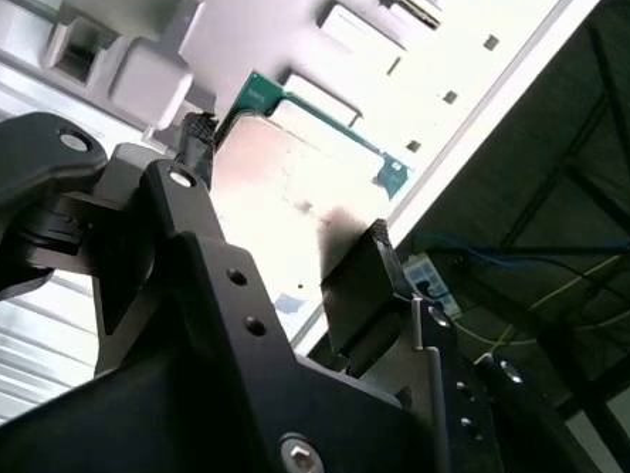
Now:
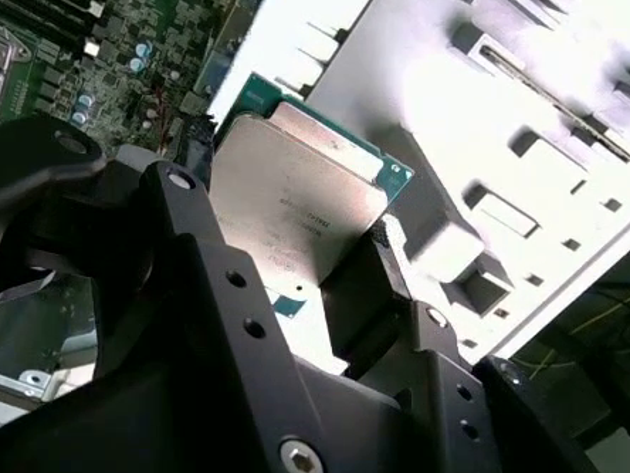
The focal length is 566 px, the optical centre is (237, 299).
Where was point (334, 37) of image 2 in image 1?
out of view
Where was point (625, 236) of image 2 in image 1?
[469, 132]
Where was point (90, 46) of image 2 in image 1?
out of view
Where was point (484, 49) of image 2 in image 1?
out of view
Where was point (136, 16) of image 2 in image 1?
out of view
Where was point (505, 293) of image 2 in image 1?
hidden
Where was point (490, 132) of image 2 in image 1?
out of view
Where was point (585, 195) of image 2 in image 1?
[413, 78]
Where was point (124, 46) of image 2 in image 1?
out of view
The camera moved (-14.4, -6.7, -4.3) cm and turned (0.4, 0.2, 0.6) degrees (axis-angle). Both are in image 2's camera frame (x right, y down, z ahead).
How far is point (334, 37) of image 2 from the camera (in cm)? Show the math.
In image 1: out of view, so can't triangulate
Depth by eye ≈ 35.2 cm
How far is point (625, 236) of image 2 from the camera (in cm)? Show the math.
In image 1: (469, 132)
Lens distortion: small
With the camera's turn undone = (469, 132) rotated by (-0.4, -0.2, -0.6) degrees = (464, 134)
Shift in x = 464 - 625 = -161 px
Pixels from centre = 464 - 237 = 227 px
Depth = (focal length × move right - pixels from centre × move ahead) / shift = (566 × (-14.4) - 227 × (-4.3)) / (-161) = (-8150.4 - (-976.1)) / (-161) = -7174.3 / (-161) = 44.6 cm
